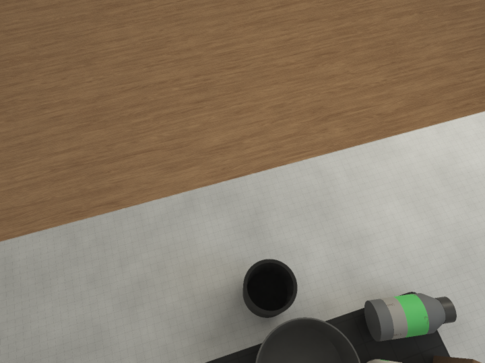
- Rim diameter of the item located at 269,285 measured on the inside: 2.1 inches
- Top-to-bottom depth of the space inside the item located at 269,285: 2.3 inches
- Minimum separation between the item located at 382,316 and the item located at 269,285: 3.6 inches
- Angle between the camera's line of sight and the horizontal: 67 degrees
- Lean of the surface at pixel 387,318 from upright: 89 degrees
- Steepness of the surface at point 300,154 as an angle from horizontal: 0 degrees
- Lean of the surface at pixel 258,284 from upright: 90 degrees
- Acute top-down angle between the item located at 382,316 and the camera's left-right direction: 8 degrees
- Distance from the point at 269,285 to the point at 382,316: 5.4 inches
